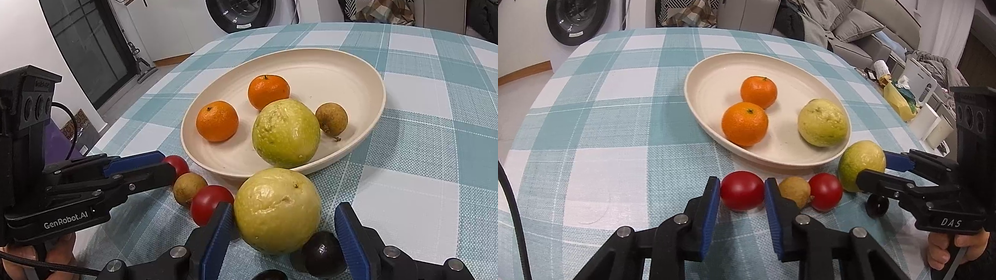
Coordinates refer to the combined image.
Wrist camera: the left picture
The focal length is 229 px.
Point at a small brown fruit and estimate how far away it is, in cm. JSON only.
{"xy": [332, 117], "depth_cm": 18.1}
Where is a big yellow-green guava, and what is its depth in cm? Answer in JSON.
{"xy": [277, 210], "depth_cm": 10.7}
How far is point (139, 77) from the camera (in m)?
2.270
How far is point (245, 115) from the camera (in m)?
0.246
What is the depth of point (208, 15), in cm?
166.4
